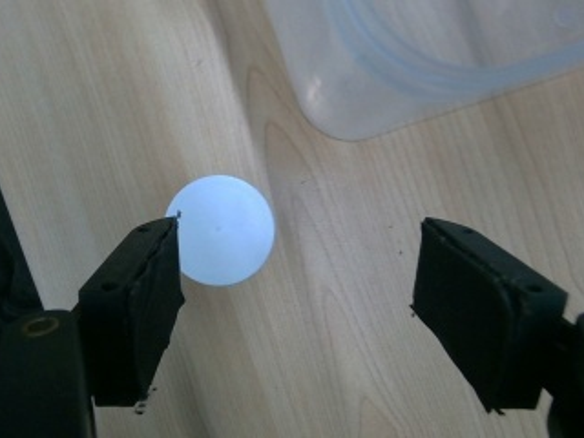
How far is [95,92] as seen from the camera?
18.6 cm

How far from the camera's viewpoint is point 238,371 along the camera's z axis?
19.5cm

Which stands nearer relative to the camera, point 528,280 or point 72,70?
point 528,280

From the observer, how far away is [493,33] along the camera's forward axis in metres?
0.213

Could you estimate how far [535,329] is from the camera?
0.229ft

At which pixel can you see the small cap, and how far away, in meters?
(227,227), 0.140 meters

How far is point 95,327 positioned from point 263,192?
5.34 inches

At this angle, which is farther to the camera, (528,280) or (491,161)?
(491,161)

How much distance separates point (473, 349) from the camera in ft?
0.265

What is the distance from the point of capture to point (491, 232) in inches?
8.40

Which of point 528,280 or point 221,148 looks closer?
point 528,280

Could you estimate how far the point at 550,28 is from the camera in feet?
0.712

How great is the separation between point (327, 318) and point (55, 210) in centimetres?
14.4

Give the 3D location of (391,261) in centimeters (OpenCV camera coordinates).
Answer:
(5.0, 2.2, 20.6)

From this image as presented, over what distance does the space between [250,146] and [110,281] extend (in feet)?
0.447

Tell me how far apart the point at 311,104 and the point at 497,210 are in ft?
0.366

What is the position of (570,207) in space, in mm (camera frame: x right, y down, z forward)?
(147, -6, 219)

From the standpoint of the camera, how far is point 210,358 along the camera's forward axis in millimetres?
194
